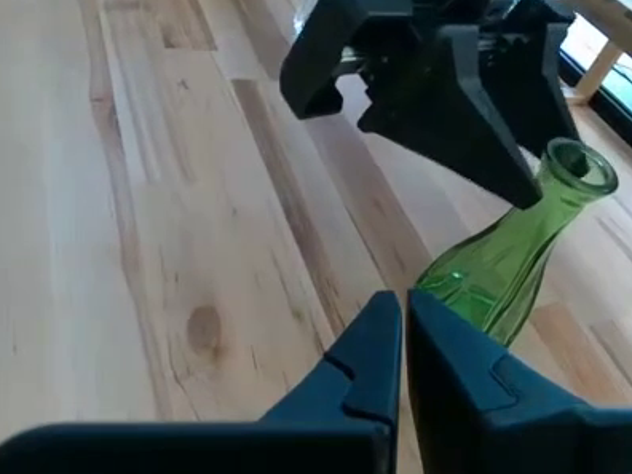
**What's the z-distance of point 229,11 from the camera?**
49.0 centimeters

**closest to cam between point 326,138 and point 158,383?**
point 158,383

**Point 404,425 vs point 66,43: is the first one nearer the camera?**
yes

**How far off is point 361,404 from whoever took this picture?**
6.1 centimeters

**Taking depth into account, what's the distance between point 66,43 and point 158,383?**
28.3 centimeters

**Compute the norm of the vector from point 229,11 to point 361,404.**
49.6 centimeters

**i need the depth for point 337,146**
39.5 centimeters

